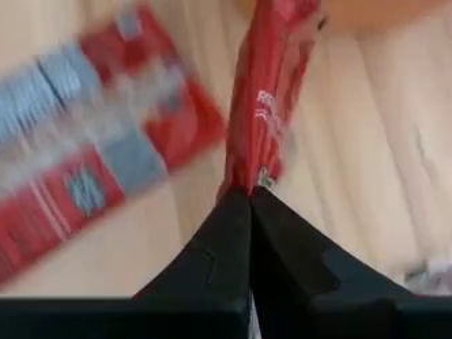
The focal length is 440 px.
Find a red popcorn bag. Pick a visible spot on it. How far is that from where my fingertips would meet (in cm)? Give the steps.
Where the fingertips would meet: at (251, 203), depth ≈ 10.9 cm
Red popcorn bag: at (29, 157), depth ≈ 26.9 cm
Ahead = object depth - fingertip depth = 26.9 - 10.9 = 16.0 cm
Right of the fingertips ≈ -12.0 cm
Down from the fingertips ≈ -0.1 cm
Straight-line distance = √(ahead² + right² + down²) = √(16.0² + (-12.0)² + (-0.1)²) = 20.0 cm
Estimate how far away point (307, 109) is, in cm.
29.4
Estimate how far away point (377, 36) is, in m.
0.31
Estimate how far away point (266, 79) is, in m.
0.13
